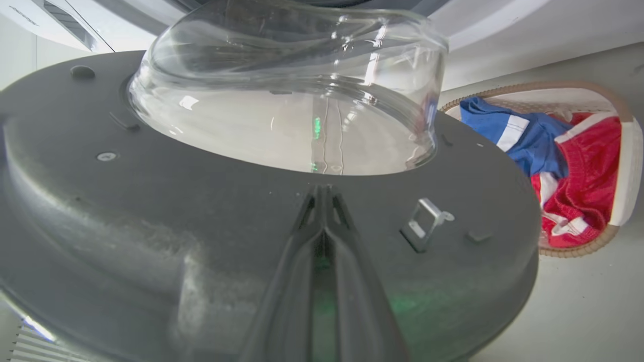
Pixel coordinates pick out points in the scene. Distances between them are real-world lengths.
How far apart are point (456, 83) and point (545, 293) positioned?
1.460 feet

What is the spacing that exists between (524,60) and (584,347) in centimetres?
50.4

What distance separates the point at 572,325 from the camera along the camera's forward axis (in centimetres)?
41.8

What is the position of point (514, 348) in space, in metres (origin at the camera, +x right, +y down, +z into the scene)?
(0.410, 0.358, 0.499)

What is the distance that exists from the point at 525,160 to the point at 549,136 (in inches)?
1.93

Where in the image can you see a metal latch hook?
(425, 223)

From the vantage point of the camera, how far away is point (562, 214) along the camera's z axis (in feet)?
1.100

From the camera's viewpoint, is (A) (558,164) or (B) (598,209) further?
(A) (558,164)

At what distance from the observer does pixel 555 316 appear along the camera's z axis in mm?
442

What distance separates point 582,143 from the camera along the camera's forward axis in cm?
33.6

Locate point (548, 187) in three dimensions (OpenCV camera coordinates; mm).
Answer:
(348, 15, 367)

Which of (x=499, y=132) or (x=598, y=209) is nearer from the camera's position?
(x=598, y=209)

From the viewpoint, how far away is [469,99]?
0.447 metres

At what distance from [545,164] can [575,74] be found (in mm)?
171

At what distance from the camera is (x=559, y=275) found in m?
0.438

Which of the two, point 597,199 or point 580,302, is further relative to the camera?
point 580,302

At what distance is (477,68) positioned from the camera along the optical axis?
1.381 ft

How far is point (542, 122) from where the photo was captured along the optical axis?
0.394 metres
